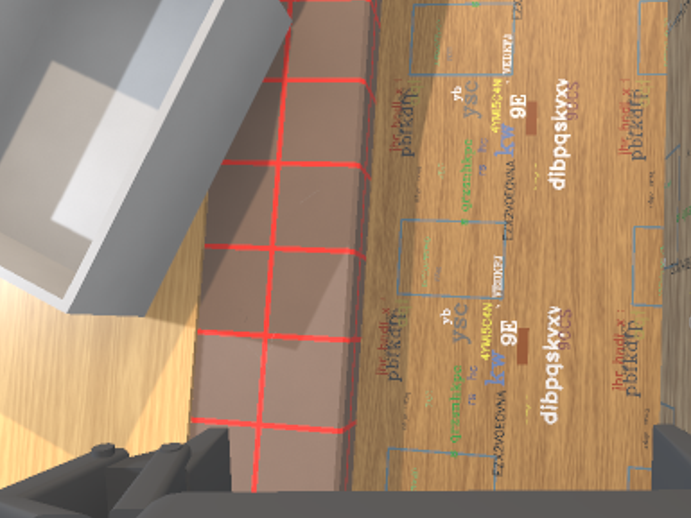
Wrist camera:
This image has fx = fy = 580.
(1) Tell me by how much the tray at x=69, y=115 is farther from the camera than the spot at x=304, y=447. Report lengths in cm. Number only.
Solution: 4.2
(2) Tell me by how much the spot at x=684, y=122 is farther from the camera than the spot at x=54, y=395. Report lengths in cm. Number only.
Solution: 44.9
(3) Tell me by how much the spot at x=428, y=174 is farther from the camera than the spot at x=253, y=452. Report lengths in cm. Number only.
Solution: 64.4
